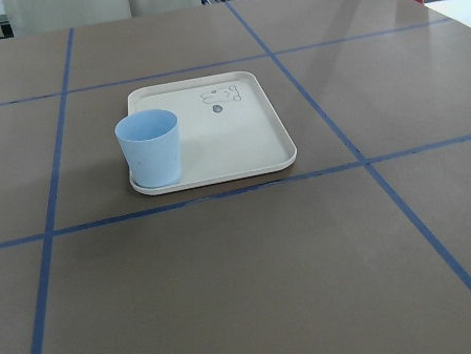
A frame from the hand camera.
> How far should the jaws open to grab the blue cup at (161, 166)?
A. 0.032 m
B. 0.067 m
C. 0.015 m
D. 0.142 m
B. 0.067 m
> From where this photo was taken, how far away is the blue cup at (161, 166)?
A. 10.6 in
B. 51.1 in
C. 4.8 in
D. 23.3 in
D. 23.3 in
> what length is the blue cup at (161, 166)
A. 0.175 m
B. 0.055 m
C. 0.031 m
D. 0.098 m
D. 0.098 m
